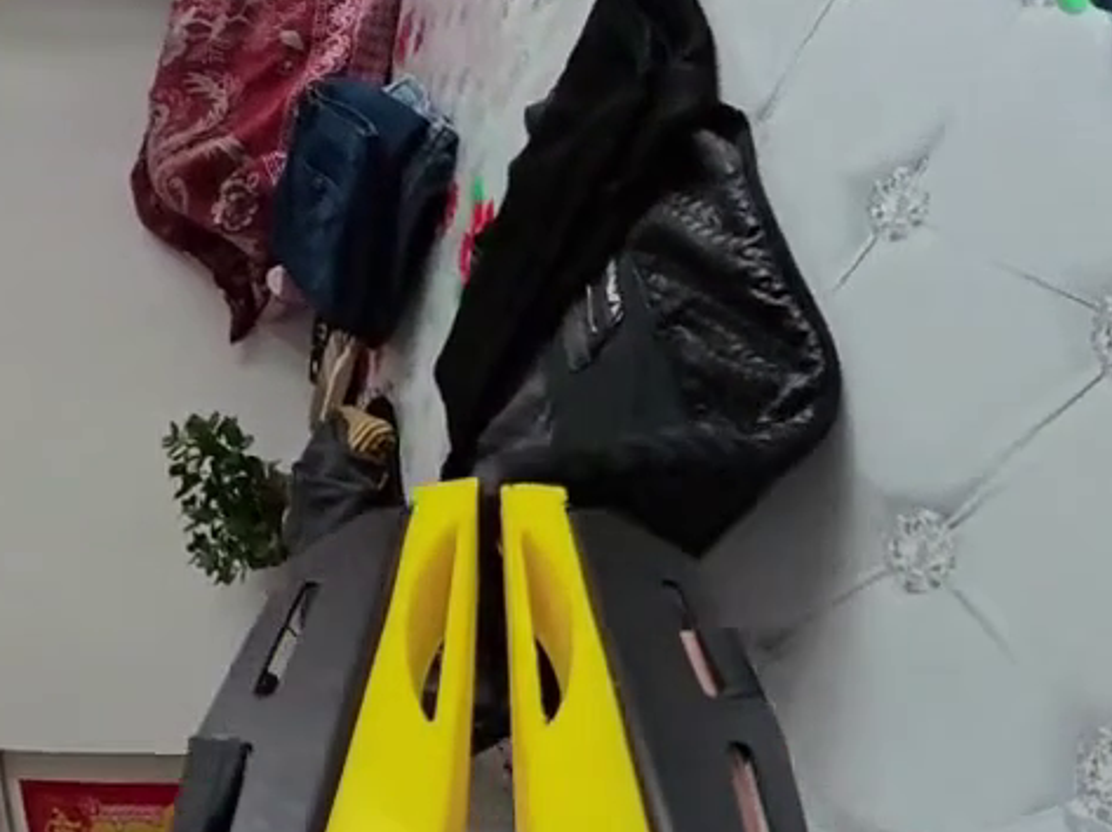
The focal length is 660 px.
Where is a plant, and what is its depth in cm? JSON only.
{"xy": [233, 504], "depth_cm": 146.6}
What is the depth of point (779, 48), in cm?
27.6
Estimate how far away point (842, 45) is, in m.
0.24
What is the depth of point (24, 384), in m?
1.66
